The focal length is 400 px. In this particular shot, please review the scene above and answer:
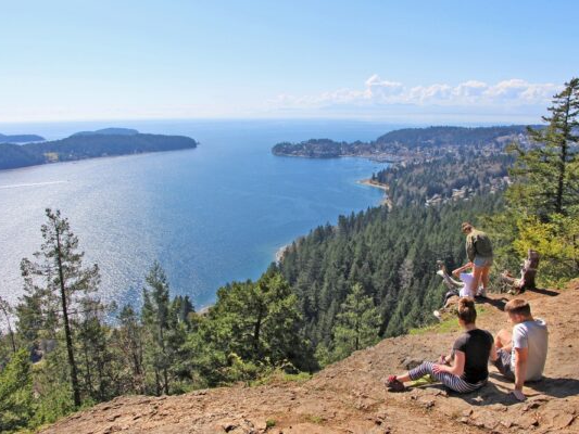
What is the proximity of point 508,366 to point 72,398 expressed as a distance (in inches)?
1089

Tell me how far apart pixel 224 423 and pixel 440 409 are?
4.01 meters

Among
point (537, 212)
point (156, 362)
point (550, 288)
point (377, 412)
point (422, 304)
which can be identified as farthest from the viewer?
point (422, 304)

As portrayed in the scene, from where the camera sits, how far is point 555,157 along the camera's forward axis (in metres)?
20.9

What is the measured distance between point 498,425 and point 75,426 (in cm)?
875

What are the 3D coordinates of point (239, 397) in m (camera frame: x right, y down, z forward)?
(-1.14, 4.15, 9.25)

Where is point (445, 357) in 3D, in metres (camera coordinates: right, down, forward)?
(3.09, 2.78, 7.88)

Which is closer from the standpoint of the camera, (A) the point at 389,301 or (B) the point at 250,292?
(B) the point at 250,292

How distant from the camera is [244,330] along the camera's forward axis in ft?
75.0

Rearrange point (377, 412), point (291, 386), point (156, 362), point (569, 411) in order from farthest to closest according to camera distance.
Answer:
point (156, 362) > point (291, 386) > point (377, 412) > point (569, 411)

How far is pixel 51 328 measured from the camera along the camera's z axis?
21.7m

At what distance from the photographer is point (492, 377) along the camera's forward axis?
25.8ft

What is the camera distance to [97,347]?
3033 centimetres

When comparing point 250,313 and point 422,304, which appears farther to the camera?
point 422,304

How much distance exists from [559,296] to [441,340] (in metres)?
4.50

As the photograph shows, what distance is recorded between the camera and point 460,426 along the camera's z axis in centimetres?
661

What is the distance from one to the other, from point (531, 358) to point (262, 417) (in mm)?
5084

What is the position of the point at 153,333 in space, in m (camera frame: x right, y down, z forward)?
(-11.51, 9.93, 34.37)

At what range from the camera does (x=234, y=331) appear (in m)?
22.6

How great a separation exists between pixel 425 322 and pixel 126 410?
5085 cm

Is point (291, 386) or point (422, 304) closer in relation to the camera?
point (291, 386)

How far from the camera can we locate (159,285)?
33.4 m

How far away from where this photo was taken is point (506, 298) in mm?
13105
